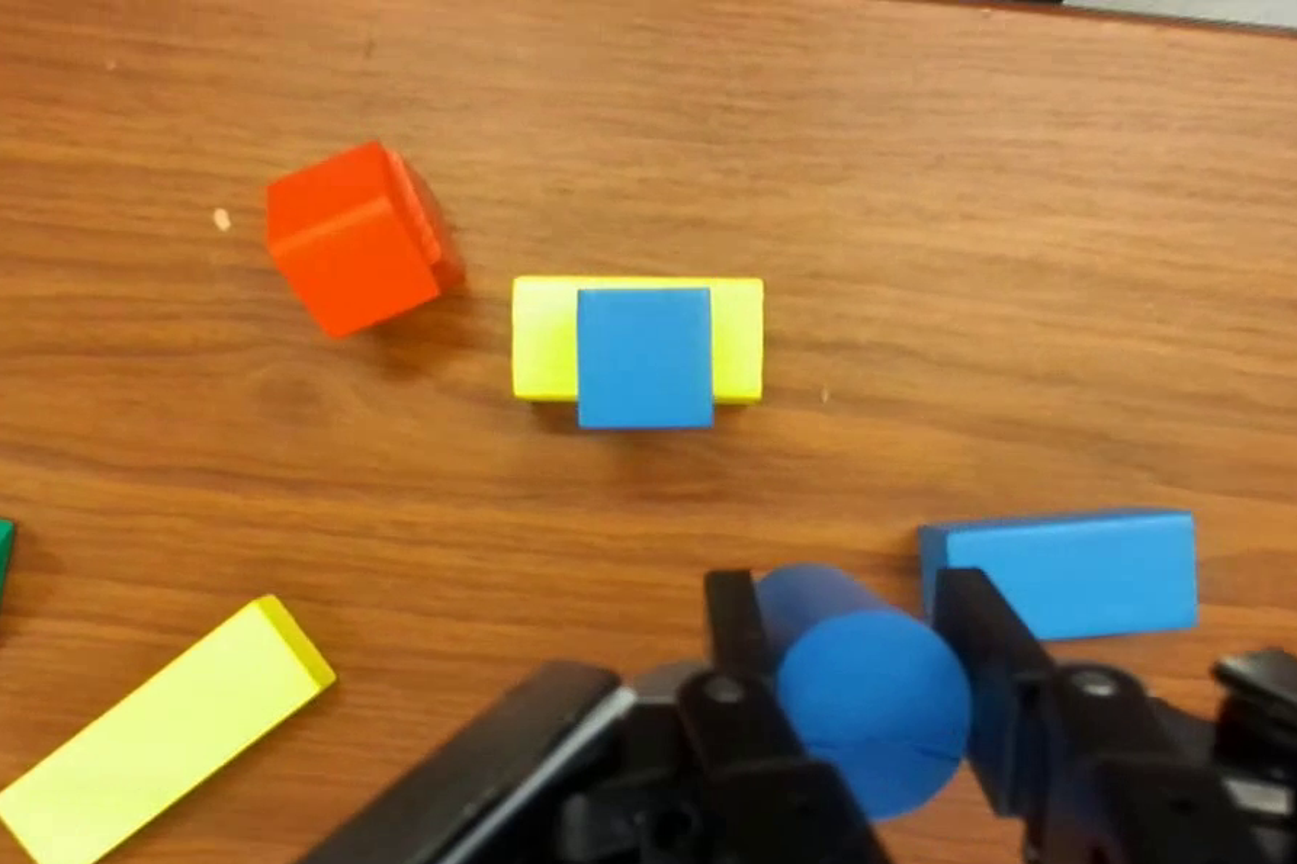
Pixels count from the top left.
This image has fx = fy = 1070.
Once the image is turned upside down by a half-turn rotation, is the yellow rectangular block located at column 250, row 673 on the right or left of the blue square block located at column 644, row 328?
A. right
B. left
A
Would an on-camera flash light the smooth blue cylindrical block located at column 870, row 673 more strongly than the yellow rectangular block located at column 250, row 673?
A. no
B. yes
B
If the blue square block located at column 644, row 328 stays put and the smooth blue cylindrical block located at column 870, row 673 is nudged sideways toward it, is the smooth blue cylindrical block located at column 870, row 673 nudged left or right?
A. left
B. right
A
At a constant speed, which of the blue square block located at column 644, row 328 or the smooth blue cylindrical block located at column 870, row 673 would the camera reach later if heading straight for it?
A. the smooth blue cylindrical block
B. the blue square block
B
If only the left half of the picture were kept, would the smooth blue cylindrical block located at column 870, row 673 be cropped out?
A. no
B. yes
B
